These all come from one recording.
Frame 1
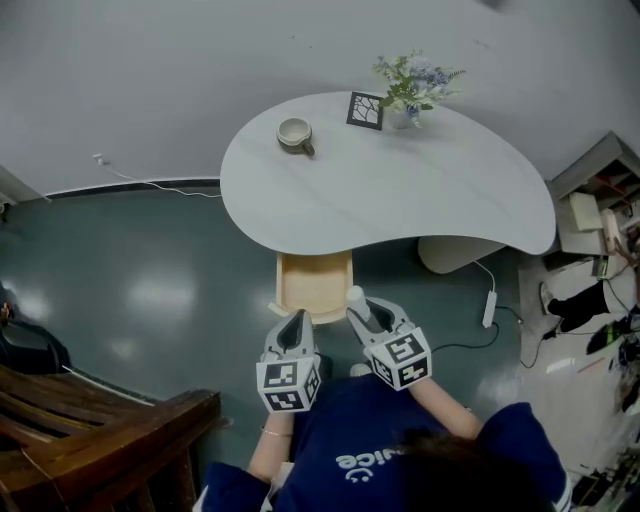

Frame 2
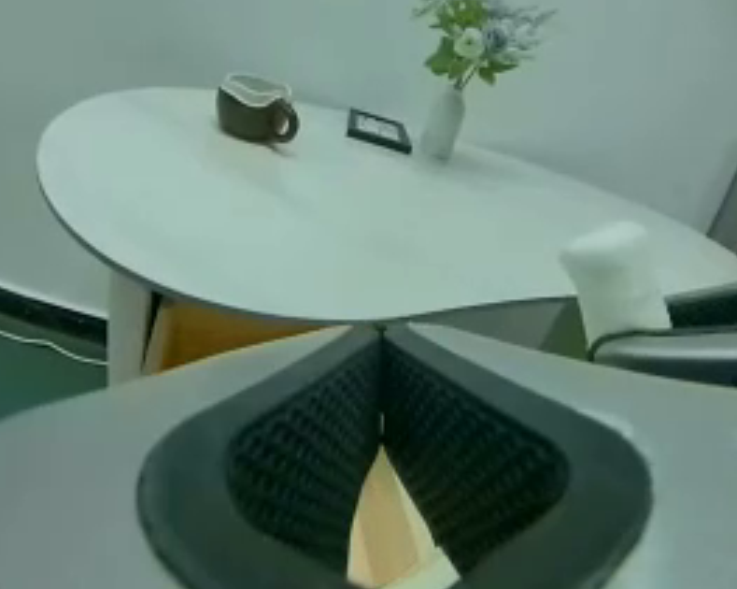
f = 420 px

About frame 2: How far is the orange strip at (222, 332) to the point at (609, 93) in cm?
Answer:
Approx. 98.4 cm
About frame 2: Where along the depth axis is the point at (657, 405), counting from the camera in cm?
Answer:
Approx. 7.2 cm
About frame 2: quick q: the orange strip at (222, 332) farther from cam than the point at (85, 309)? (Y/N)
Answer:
N
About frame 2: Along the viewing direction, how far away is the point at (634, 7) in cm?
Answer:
Approx. 73.4 cm
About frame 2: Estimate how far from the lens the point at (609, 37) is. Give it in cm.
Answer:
Approx. 77.4 cm
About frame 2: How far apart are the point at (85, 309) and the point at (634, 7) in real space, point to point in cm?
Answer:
Approx. 155.7 cm
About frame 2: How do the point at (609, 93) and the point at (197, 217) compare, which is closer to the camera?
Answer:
The point at (197, 217)
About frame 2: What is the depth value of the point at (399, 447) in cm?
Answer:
Approx. 11.9 cm
